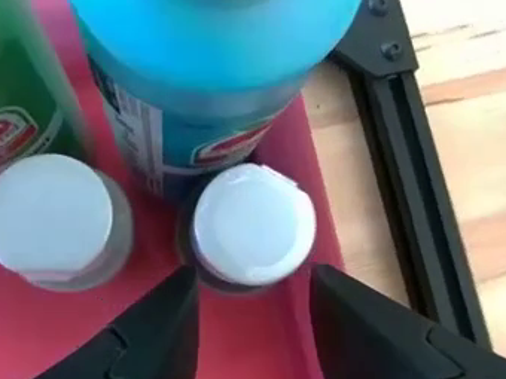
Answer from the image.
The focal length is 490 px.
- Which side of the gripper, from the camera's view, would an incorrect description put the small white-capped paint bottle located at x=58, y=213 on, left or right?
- right
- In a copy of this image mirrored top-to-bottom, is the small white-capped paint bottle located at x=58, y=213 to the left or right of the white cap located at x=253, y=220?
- left
